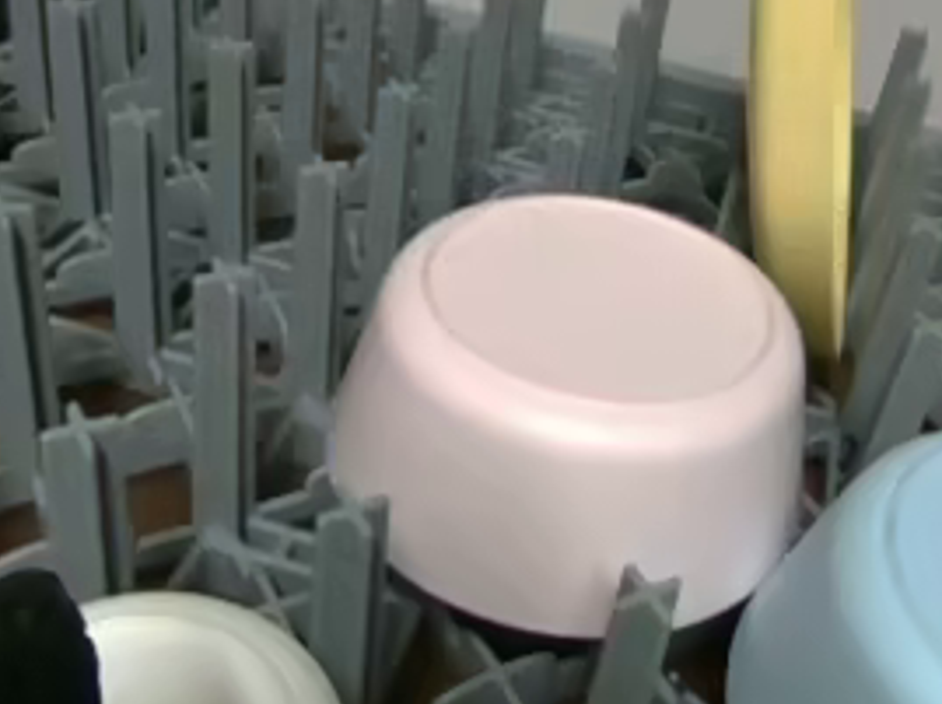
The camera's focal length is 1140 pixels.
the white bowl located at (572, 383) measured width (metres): 0.103
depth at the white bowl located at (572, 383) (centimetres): 23.4
